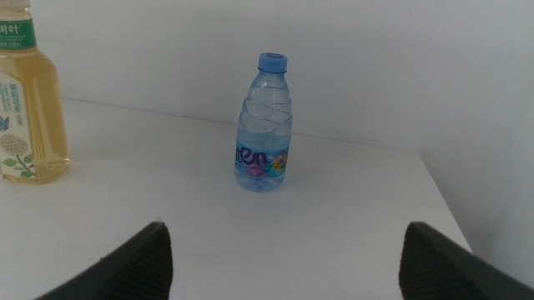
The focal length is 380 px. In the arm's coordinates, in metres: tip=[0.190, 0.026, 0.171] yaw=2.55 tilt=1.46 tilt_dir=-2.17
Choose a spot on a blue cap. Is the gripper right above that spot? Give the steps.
Blue cap: pixel (273, 61)
Going straight down, the gripper lands: below the picture
Error right in the picture: about -0.001 m
Error up in the picture: about 0.306 m
Picture right, in the arm's axes = (cos(yaw), sin(yaw)) = (cos(2.55), sin(2.55)) = (-0.830, 0.558)
Picture up, in the arm's axes = (-sin(yaw), cos(yaw)) = (-0.558, -0.830)
Move = error right * picture right + error up * picture up = -0.001 * (-0.830, 0.558) + 0.306 * (-0.558, -0.830) = (-0.170, -0.255) m
New position = tip + move = (0.190, 0.026) + (-0.170, -0.255) = (0.020, -0.229) m
Distance to move = sqrt((-0.170)^2 + (-0.255)^2) = 0.306 m
Lined up (within 0.02 m)? 0.306 >= 0.02, so no
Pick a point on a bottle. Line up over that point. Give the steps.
Bottle: pixel (34, 154)
Going straight down, the gripper lands: below the picture
Error right in the picture: about -0.241 m
Error up in the picture: about 0.271 m
Picture right, in the arm's axes = (cos(yaw), sin(yaw)) = (cos(2.55), sin(2.55)) = (-0.830, 0.558)
Picture up, in the arm's axes = (-sin(yaw), cos(yaw)) = (-0.558, -0.830)
Move = error right * picture right + error up * picture up = -0.241 * (-0.830, 0.558) + 0.271 * (-0.558, -0.830) = (0.049, -0.359) m
New position = tip + move = (0.190, 0.026) + (0.049, -0.359) = (0.239, -0.333) m
Distance to move = sqrt(0.049^2 + (-0.359)^2) = 0.362 m
Lined up before moving (within 0.02 m)? 0.362 >= 0.02, so no
